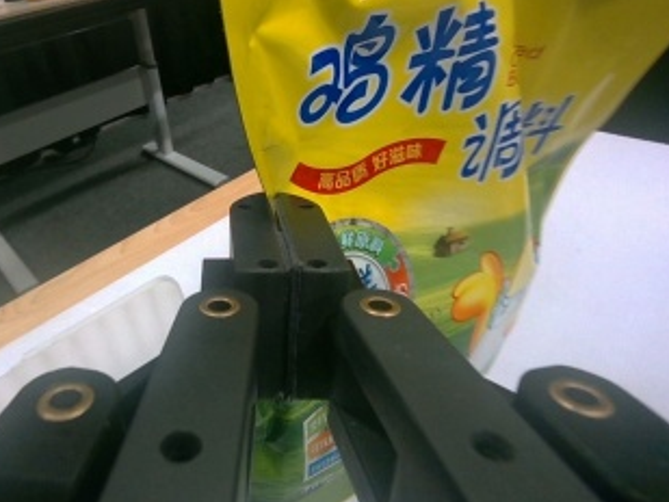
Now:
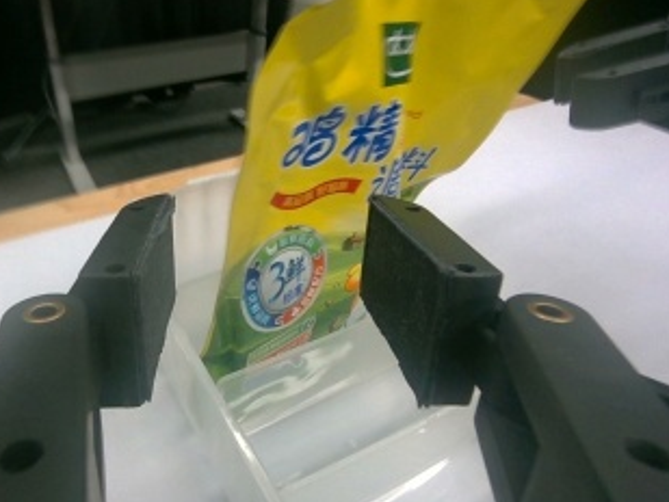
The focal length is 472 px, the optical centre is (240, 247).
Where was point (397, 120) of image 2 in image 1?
moved
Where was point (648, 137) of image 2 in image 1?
hidden
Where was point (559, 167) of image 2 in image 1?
hidden
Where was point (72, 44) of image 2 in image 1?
out of view
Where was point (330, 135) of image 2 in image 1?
moved
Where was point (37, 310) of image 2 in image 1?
on the gripper
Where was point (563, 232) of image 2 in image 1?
hidden
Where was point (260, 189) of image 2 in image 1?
moved
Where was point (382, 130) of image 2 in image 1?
moved
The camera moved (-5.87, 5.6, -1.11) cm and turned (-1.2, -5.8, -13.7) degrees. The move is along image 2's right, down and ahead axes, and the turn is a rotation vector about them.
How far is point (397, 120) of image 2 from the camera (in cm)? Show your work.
In image 1: it moved, so can't triangulate
Depth ≈ 15.8 cm
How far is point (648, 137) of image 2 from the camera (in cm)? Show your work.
In image 1: hidden, so can't triangulate
Depth ≈ 54.4 cm
